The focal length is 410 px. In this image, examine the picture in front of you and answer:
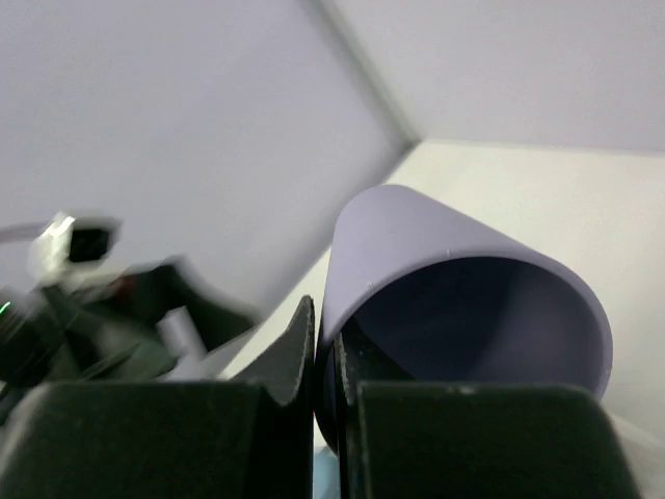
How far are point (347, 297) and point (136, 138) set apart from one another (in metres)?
0.734

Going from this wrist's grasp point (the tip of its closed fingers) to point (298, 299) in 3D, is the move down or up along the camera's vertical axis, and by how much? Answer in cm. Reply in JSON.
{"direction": "down", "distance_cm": 7.7}

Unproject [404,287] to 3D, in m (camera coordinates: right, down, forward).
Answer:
(0.035, 0.017, 0.193)

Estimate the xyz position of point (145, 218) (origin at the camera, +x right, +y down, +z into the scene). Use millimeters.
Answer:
(-347, -60, 761)

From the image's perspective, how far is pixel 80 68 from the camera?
648 millimetres

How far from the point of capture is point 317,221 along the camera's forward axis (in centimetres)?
97.1

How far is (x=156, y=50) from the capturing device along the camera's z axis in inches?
27.68

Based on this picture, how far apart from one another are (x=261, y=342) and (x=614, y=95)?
689mm

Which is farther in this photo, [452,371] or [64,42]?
[64,42]

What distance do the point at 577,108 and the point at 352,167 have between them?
52.5 centimetres

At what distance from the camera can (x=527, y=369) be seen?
0.144 m

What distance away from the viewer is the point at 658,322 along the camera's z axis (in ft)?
1.377

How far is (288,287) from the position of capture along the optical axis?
93.7cm

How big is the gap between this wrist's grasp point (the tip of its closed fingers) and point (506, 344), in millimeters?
72

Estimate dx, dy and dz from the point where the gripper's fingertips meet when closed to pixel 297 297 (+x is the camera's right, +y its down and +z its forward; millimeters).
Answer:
(-64, 74, 666)

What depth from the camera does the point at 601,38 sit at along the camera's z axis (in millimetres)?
471

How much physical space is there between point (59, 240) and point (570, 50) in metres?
0.606

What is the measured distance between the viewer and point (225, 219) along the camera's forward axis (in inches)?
33.53

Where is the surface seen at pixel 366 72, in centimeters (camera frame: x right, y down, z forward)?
(7.1, -35.7, 81.1)

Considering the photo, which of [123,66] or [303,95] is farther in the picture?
[303,95]

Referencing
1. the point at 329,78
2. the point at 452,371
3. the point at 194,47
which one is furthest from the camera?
the point at 329,78

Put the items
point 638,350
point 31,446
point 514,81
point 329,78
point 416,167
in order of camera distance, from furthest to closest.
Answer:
point 329,78 > point 416,167 > point 514,81 > point 638,350 > point 31,446

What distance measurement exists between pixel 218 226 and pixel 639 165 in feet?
2.356

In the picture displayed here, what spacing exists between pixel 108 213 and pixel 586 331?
771 mm

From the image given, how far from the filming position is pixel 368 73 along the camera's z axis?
80.8 centimetres

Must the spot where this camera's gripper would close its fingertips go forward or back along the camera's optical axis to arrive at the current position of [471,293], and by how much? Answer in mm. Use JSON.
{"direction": "forward", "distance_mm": 29}

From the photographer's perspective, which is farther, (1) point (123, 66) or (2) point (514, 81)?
(1) point (123, 66)
